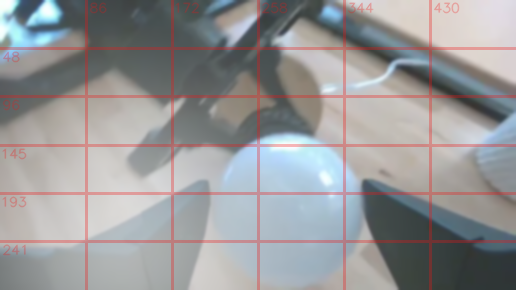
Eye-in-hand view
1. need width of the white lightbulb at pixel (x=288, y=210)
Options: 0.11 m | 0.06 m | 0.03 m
0.06 m
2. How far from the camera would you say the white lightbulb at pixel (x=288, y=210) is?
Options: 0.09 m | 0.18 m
0.09 m
